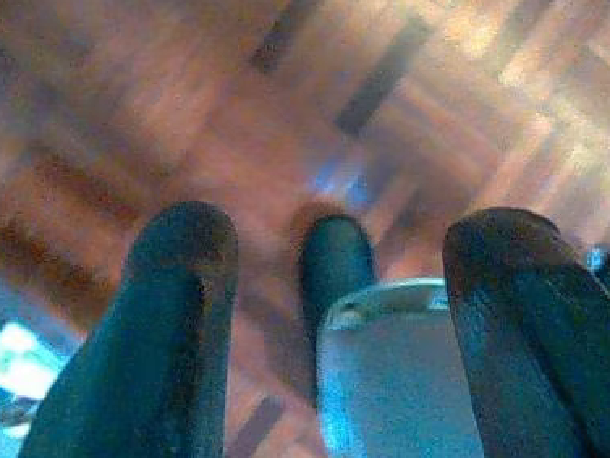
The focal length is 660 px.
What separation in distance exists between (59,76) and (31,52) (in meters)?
0.035

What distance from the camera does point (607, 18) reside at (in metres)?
0.628

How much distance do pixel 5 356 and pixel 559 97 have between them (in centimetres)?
58.0

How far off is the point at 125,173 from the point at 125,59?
110 mm

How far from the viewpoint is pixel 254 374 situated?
66.3 centimetres

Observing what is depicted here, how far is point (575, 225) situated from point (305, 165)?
270 mm

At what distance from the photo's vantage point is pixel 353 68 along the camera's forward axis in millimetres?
634

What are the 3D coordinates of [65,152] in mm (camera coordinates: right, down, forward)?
(-232, -74, 634)

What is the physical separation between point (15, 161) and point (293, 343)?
1.066 ft

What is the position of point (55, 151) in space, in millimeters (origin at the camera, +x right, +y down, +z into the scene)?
(-242, -75, 633)

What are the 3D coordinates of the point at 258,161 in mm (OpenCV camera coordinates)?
(-46, -67, 647)

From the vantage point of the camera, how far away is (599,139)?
64.0 centimetres

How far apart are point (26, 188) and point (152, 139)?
132 millimetres

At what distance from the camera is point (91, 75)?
2.055 feet

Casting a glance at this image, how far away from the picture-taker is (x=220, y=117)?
63.3cm

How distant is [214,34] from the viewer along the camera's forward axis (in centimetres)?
62.4

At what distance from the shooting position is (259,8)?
62.2 cm

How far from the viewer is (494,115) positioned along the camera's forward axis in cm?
63.6
